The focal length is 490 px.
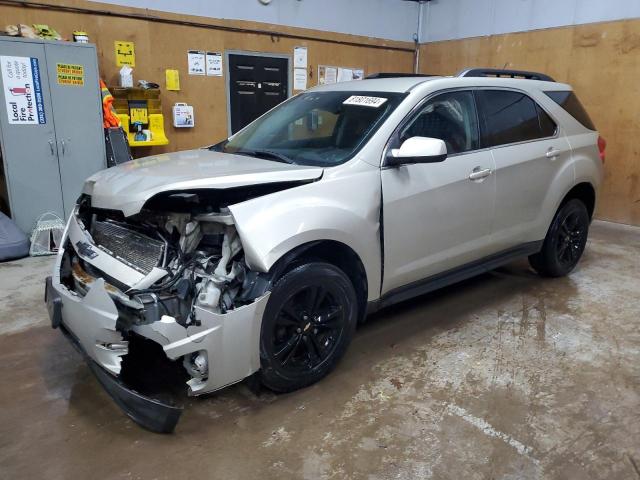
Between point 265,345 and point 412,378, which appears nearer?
point 265,345

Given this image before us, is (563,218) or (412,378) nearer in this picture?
(412,378)

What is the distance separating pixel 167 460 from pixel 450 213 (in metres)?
1.92

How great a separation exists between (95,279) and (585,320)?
3.01 m

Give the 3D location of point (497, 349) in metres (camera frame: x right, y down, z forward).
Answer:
(1.05, 0.65, 2.88)

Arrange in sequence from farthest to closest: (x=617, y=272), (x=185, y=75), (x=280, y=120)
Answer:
1. (x=185, y=75)
2. (x=617, y=272)
3. (x=280, y=120)

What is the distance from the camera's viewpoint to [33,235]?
458 centimetres

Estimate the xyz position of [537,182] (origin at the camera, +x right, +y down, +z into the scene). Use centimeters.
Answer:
(150, -40, 336)

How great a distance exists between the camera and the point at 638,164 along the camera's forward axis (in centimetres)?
568

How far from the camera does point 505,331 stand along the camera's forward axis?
3107 millimetres

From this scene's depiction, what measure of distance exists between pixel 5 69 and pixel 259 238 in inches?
150

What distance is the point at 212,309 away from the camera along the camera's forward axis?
1.99 metres

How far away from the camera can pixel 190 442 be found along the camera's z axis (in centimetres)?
208

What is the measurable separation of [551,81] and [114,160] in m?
4.11

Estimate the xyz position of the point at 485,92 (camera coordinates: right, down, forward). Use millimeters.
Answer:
(1059, -944, 3117)

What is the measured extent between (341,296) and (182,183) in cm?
93

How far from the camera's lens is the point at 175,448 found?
205 cm

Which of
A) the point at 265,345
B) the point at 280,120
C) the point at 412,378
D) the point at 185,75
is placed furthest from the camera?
the point at 185,75

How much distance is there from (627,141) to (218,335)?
5.74 m

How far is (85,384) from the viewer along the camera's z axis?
2482mm

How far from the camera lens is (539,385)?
8.27 feet

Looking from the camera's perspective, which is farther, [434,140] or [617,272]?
[617,272]

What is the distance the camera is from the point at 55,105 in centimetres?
469
